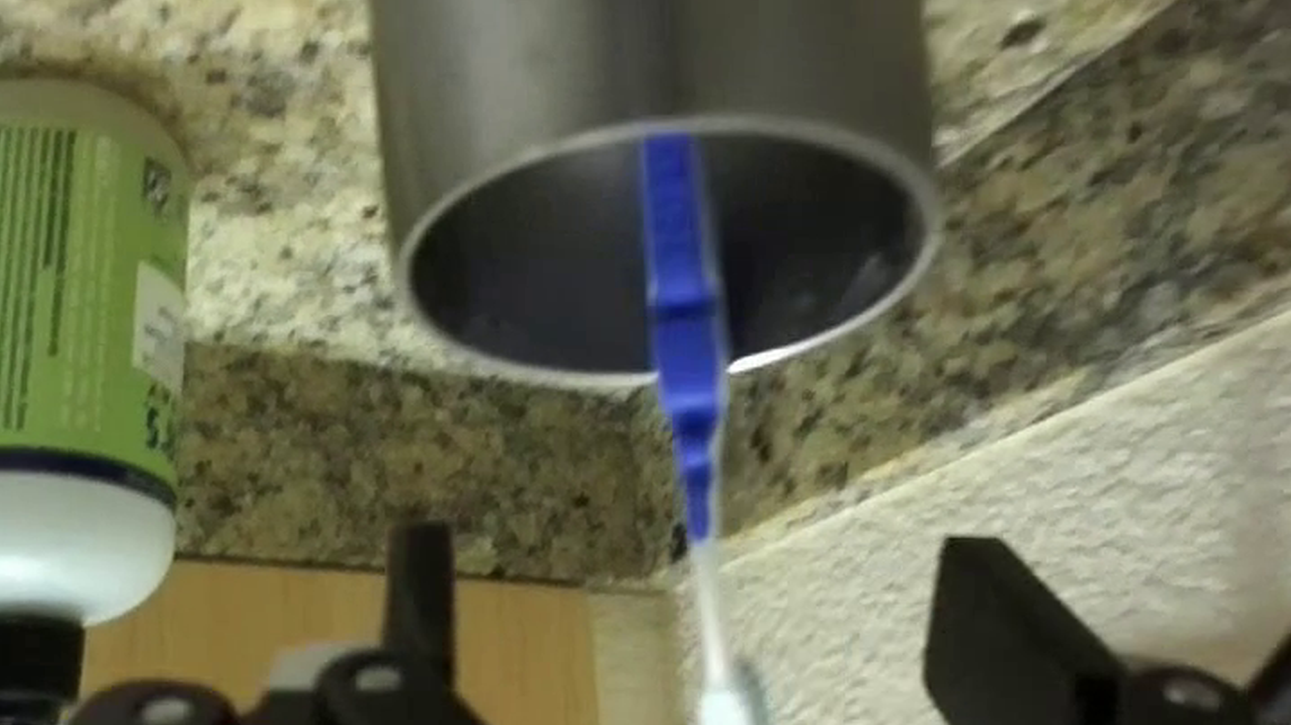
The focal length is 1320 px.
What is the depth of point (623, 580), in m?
0.491
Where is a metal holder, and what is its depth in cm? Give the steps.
Pixel: (542, 15)
Endpoints: (376, 97), (929, 59)
Size in the image = √((929 - 376)² + (97 - 59)²) = 554 px
Real size ≈ 7.8 cm
Depth = focal length × real size / size in the image = 1320 × 7.8 / 554 = 18.6 cm
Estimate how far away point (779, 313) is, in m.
0.225
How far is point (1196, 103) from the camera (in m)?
0.309
